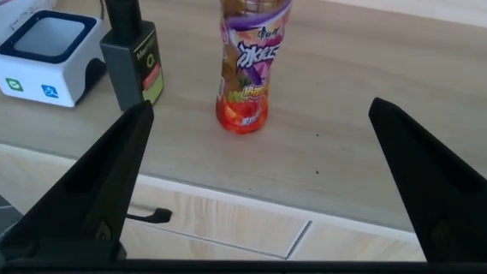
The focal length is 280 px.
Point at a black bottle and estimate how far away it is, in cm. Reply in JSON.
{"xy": [128, 44], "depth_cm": 28.3}
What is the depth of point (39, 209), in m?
0.070
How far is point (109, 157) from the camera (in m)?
0.089
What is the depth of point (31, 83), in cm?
33.4
